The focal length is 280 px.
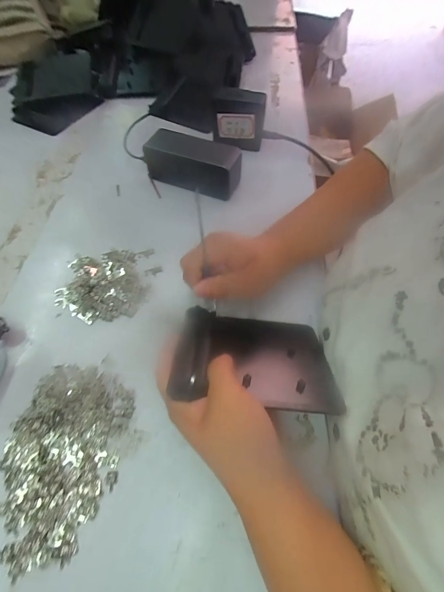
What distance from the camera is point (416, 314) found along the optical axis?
0.197 metres

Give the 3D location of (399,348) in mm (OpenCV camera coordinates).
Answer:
(129, 38, 204)

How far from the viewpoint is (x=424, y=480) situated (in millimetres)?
150

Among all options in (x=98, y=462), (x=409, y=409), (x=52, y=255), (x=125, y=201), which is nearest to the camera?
(x=409, y=409)

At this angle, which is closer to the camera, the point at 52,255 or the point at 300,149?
the point at 52,255

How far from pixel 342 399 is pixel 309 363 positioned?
0.042 meters

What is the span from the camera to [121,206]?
406 mm

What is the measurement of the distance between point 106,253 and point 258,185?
0.797 feet

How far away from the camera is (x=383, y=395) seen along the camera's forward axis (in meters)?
0.201

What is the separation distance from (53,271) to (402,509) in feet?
1.274

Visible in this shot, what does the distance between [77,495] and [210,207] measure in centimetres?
34.9

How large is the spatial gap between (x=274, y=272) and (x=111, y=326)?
0.602 ft

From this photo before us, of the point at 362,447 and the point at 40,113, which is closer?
the point at 362,447

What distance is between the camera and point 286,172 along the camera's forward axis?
1.415ft

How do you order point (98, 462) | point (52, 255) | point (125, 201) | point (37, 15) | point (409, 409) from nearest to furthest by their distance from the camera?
point (409, 409) → point (98, 462) → point (52, 255) → point (125, 201) → point (37, 15)

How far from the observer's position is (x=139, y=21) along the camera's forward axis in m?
0.580

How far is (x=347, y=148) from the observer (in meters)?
0.946

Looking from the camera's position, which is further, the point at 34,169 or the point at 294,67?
the point at 294,67

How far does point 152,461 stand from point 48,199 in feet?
1.244

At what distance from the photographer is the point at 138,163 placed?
0.423 meters

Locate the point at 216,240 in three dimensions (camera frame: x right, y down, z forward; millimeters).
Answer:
(-5, -49, 250)

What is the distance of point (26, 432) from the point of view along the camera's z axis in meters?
0.250

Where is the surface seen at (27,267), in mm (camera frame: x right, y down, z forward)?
(-240, -35, 348)
